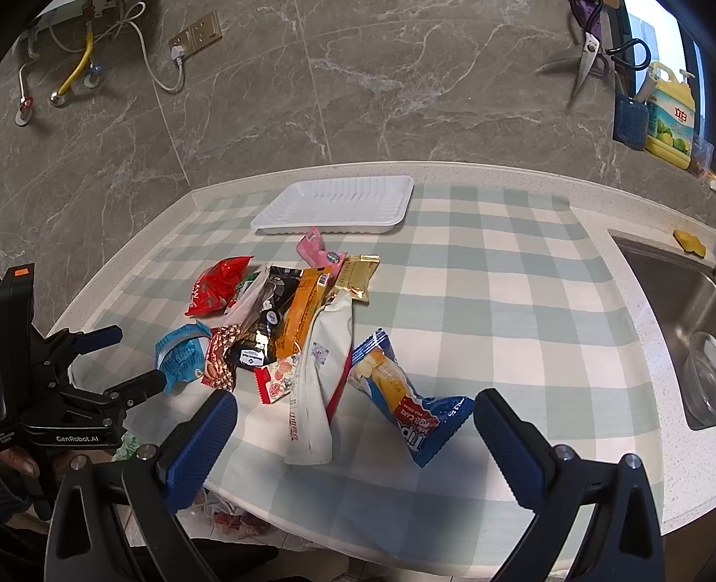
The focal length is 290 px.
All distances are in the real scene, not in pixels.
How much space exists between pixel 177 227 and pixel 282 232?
0.415m

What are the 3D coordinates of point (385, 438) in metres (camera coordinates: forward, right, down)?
(0.210, 0.023, 0.120)

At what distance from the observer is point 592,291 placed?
28.5cm

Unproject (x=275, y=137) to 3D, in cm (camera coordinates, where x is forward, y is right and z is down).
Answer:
(57.1, -18.7, -35.6)

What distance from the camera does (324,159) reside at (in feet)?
1.922

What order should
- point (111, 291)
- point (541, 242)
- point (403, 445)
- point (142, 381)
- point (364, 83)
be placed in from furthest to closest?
1. point (111, 291)
2. point (364, 83)
3. point (541, 242)
4. point (403, 445)
5. point (142, 381)

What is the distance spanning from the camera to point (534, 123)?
39.4 centimetres

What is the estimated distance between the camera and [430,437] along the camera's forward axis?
175mm

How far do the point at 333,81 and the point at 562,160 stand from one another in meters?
0.477

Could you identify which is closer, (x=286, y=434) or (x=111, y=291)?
(x=286, y=434)

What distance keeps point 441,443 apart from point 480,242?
1.030 feet

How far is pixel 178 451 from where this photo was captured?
5.9 cm

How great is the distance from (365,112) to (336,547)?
643 millimetres

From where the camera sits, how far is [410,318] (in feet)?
1.013

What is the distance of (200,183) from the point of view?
0.712m

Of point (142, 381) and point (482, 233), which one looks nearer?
point (142, 381)

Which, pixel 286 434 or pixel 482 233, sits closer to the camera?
pixel 286 434

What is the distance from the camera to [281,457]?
0.682 feet

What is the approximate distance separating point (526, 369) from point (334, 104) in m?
0.560

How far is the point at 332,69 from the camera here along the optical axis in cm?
43.4

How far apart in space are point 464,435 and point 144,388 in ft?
0.829

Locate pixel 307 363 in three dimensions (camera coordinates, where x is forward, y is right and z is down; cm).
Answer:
(23.1, -4.2, 6.0)

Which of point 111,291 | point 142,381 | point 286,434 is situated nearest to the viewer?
point 142,381
